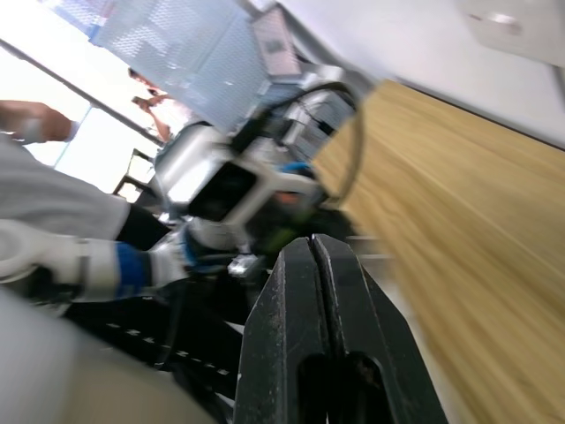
Operator: Of the two, point (522, 299) and point (259, 275), which is closest to the camera?
Robot: point (259, 275)
Operator: Estimate depth: point (539, 187). Report lengths in inches. Digits only.
Robot: 14.0
Operator: the depth at point (281, 308) in inches? Digits only.
Robot: 2.6
